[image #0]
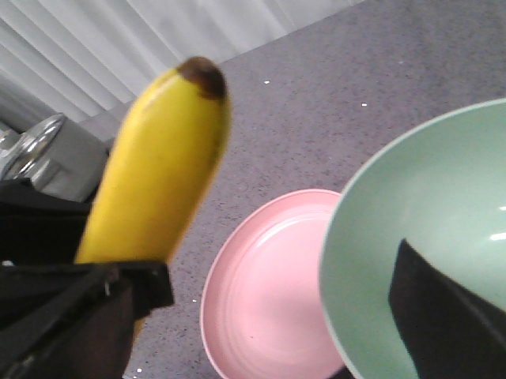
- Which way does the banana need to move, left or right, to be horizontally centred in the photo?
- Right
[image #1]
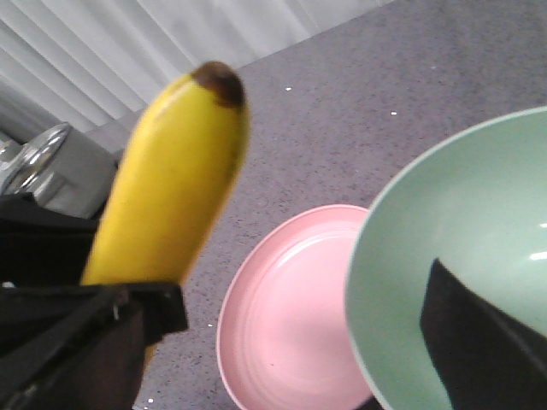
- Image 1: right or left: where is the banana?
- Left
